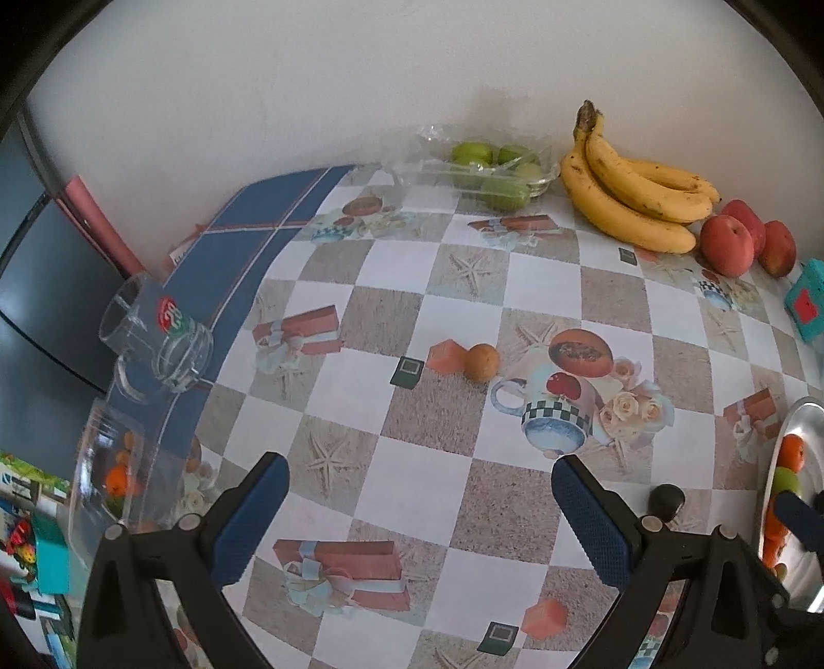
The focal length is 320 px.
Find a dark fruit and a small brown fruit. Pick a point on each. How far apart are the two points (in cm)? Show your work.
Dark fruit: at (666, 502), depth ≈ 14.4 cm
Small brown fruit: at (482, 363), depth ≈ 21.1 cm
Offset across the image ≈ 15.0 cm
Depth offset = 21.1 − 14.4 = 6.7 cm
Distance = √(offset across the image² + depth offset²) = √(15.0² + 6.7²) = 16.4 cm
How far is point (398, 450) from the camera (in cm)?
21.4
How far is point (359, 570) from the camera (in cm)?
17.6
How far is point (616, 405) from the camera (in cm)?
19.8
